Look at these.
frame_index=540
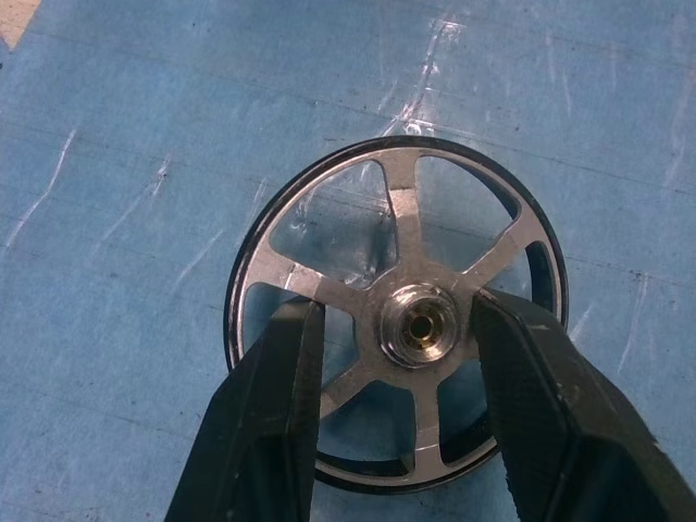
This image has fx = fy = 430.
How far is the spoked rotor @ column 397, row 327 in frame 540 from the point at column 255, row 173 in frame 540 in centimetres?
7.1
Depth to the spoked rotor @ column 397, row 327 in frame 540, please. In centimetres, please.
9.7
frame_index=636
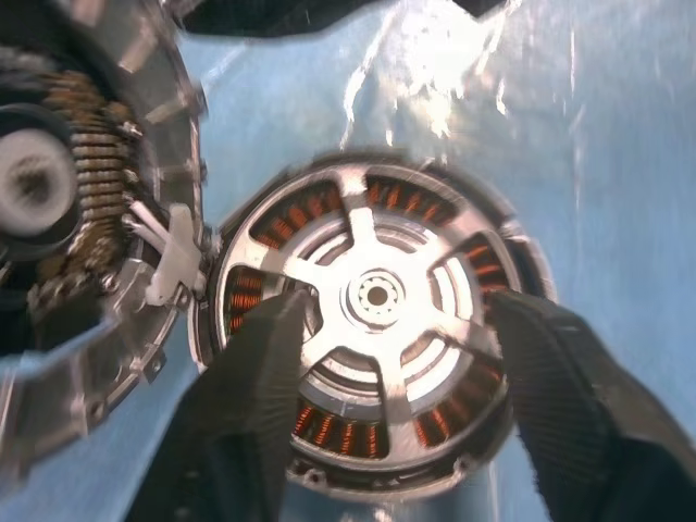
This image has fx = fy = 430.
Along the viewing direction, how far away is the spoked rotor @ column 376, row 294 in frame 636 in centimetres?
12.7
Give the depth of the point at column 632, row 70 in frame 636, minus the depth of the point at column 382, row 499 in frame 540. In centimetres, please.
13.6
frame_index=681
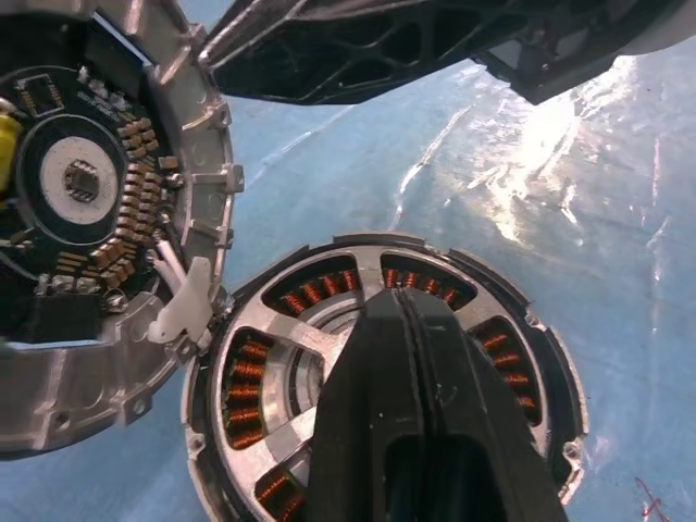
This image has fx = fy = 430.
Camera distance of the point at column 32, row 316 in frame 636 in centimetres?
7.7
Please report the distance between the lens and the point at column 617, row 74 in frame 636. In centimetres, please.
24.1
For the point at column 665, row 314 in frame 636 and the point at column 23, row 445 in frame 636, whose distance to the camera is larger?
point at column 665, row 314 in frame 636
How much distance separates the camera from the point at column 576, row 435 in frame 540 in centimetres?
6.0
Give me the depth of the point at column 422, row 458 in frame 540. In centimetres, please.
10.2
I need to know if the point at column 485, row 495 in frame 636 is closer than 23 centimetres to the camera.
yes
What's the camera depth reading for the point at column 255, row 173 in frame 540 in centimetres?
13.6
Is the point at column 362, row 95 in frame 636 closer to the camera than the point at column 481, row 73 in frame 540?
no
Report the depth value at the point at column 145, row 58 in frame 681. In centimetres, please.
8.4
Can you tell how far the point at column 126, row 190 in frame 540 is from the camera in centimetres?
13.6
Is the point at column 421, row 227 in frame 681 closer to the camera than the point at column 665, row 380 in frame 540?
no
